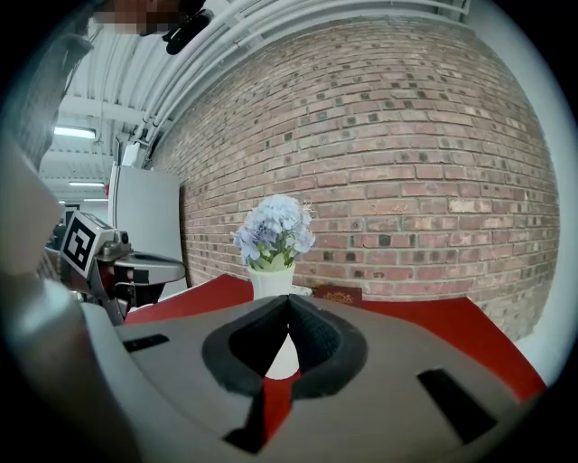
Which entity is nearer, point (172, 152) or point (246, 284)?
point (246, 284)

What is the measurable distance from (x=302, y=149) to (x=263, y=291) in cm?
54.9

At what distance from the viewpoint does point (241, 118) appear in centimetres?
66.6

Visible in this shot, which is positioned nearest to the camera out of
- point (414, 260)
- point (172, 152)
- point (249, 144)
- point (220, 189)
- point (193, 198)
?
point (414, 260)

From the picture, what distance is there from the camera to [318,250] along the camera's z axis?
525 mm

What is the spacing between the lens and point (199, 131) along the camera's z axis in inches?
35.13

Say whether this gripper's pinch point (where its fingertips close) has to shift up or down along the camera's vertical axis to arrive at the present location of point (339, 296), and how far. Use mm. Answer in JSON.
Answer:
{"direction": "down", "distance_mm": 160}

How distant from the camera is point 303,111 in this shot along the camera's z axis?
501mm

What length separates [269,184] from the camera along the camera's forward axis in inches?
23.82

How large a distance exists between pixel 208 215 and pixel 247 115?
26.68 inches

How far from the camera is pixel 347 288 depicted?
0.437 m

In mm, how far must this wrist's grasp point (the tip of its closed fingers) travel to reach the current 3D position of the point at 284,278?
93

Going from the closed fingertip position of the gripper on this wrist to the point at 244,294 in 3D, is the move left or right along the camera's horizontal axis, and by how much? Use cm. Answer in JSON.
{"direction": "left", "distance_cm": 19.4}

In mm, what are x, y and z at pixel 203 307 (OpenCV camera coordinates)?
(-335, 303, 444)

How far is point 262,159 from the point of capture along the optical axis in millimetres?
614

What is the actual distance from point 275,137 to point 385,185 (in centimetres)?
52.1

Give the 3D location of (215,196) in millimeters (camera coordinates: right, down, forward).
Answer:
(-466, -210, 793)

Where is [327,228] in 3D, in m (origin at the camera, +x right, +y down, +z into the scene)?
(0.144, -0.006, 0.504)

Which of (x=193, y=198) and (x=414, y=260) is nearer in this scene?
(x=414, y=260)

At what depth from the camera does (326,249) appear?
51.1 cm

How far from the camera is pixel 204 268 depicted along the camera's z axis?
35.89 inches

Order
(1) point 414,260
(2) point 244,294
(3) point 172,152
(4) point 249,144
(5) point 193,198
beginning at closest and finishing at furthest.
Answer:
(1) point 414,260 → (2) point 244,294 → (4) point 249,144 → (5) point 193,198 → (3) point 172,152

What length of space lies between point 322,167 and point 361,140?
18.1 centimetres

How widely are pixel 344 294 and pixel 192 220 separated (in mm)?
1122

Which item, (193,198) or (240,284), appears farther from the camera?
(193,198)

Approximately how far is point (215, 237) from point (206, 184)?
0.372m

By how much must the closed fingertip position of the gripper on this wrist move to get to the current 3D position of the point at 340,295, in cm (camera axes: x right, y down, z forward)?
(17.3, 16.0, 29.9)
